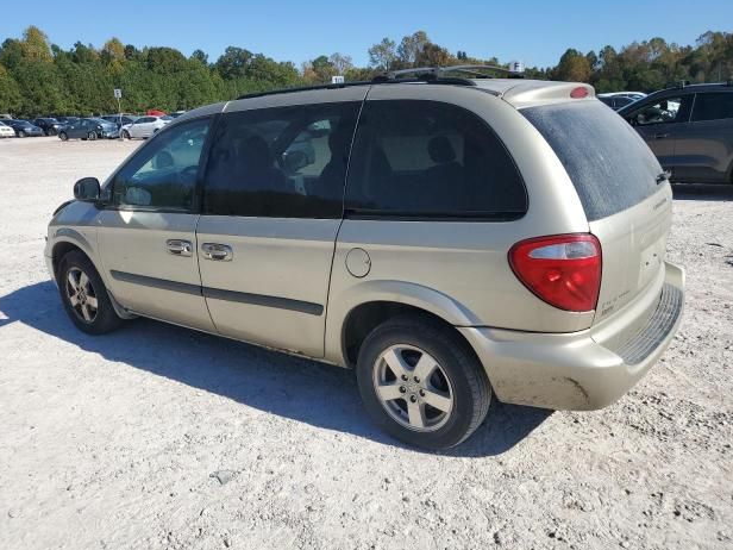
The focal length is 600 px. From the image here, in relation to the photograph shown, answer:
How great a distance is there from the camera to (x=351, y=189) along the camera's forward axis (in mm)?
3171

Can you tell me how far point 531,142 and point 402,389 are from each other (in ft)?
4.52

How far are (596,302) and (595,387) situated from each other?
37 cm

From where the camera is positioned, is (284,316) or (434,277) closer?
(434,277)

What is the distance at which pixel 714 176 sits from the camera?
9699 mm

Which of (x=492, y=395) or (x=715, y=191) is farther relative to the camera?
(x=715, y=191)

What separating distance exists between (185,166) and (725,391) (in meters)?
3.64

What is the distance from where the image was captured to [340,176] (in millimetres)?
3219

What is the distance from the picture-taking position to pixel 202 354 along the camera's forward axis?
4.53 metres

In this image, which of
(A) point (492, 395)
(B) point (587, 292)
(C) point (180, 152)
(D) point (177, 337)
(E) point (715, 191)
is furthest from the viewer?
(E) point (715, 191)

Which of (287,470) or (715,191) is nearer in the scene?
(287,470)

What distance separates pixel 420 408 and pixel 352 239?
93 cm

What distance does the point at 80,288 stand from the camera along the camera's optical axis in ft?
16.2

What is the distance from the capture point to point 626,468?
2887 millimetres

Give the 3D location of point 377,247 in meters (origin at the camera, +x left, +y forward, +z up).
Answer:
(-0.06, 3.00, 0.14)

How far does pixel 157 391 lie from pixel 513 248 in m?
2.57

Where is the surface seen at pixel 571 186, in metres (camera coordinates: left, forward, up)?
(-0.90, 2.63, 0.39)

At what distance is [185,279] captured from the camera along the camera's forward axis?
3995mm

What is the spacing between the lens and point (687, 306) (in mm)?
4901

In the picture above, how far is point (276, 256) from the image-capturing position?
11.2 ft

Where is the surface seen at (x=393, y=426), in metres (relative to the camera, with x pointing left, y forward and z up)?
(-0.14, 3.21, -0.81)

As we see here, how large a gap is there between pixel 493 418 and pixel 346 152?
168cm

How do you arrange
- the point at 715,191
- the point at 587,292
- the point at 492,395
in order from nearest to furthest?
the point at 587,292 < the point at 492,395 < the point at 715,191
